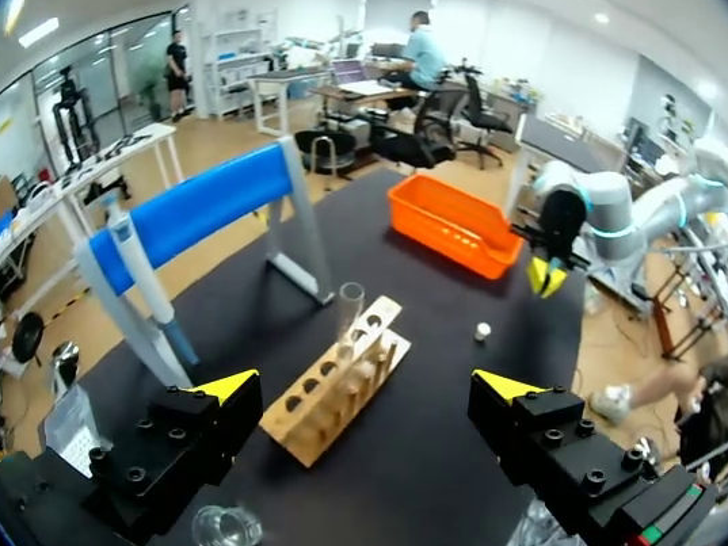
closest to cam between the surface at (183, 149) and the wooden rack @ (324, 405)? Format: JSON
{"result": "wooden rack @ (324, 405)"}

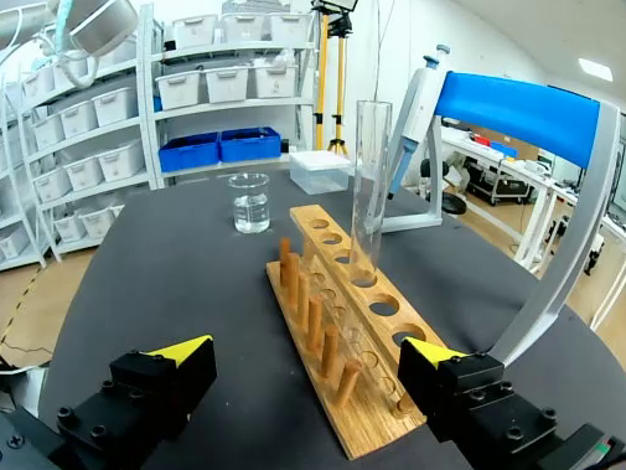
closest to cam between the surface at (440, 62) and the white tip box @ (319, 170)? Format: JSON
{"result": "surface at (440, 62)"}

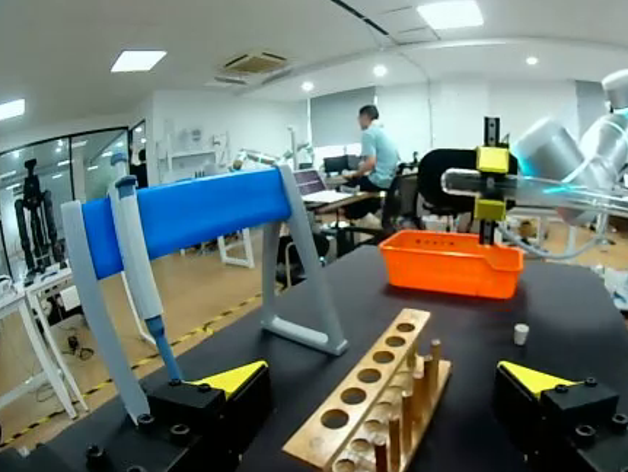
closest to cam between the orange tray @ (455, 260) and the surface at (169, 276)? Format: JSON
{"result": "orange tray @ (455, 260)"}

